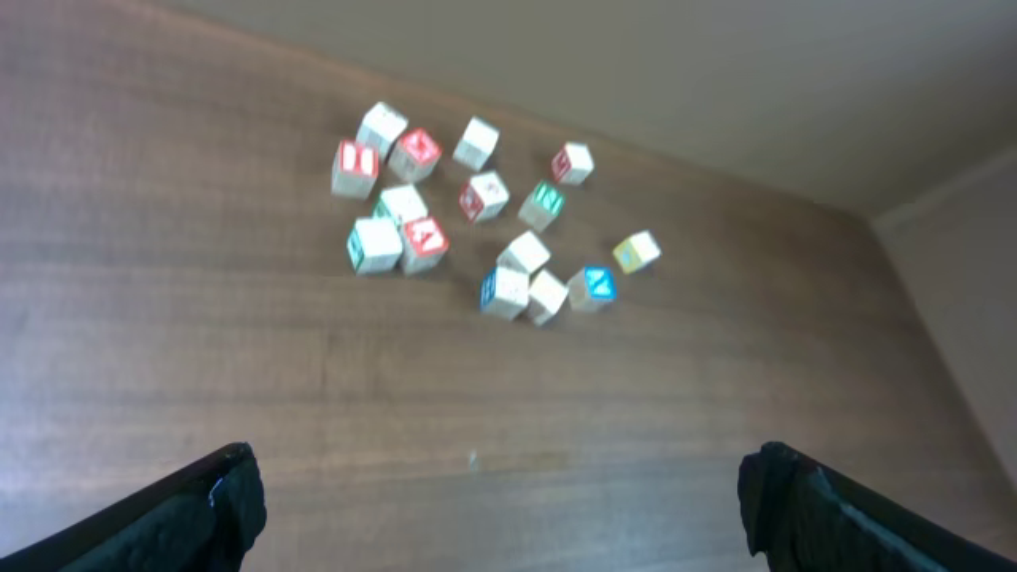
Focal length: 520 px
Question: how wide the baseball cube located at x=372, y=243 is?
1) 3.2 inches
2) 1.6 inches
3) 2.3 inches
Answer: 2) 1.6 inches

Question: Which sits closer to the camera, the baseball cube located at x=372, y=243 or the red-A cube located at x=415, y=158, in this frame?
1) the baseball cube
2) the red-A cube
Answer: 1) the baseball cube

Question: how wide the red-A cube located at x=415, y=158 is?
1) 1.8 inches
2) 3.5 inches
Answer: 1) 1.8 inches

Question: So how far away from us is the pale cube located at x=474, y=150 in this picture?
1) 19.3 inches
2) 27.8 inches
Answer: 1) 19.3 inches

